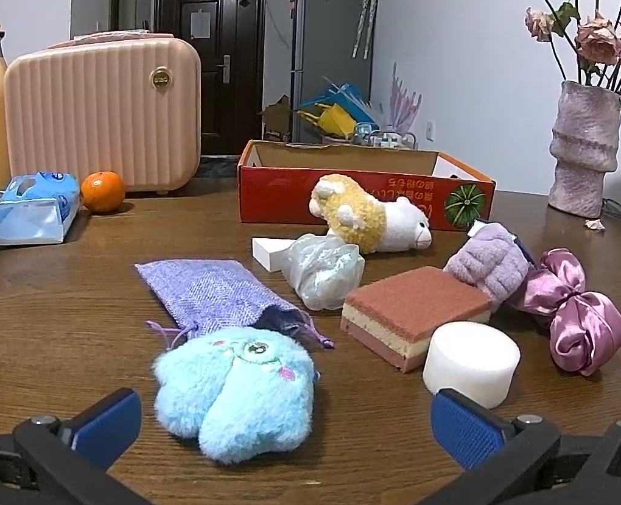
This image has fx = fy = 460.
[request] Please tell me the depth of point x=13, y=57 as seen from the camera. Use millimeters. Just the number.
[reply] 2242
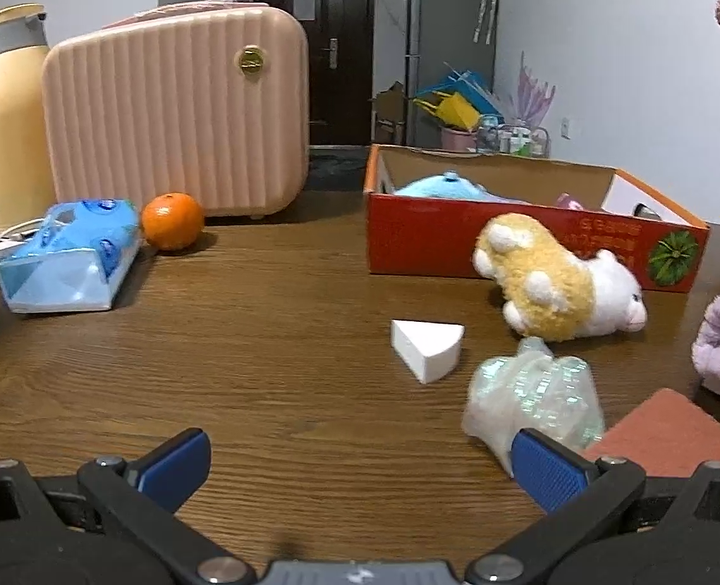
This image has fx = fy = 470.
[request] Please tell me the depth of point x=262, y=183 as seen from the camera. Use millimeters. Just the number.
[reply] 481
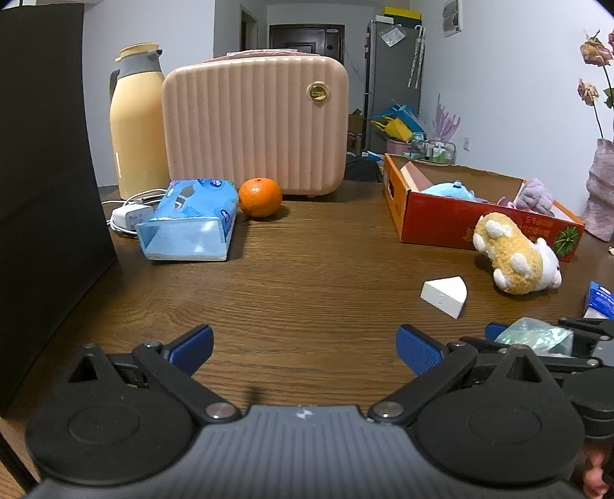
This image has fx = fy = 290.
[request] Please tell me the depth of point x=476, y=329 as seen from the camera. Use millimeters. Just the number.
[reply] 225
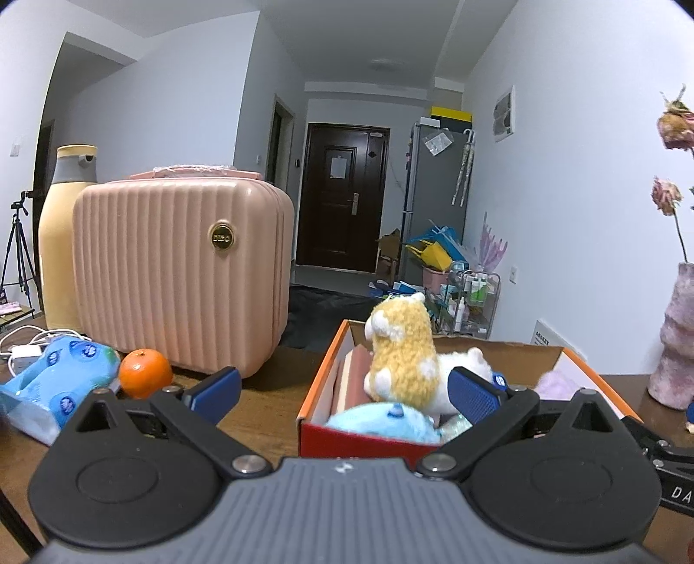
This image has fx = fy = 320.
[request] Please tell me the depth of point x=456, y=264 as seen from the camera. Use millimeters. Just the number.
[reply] 2152
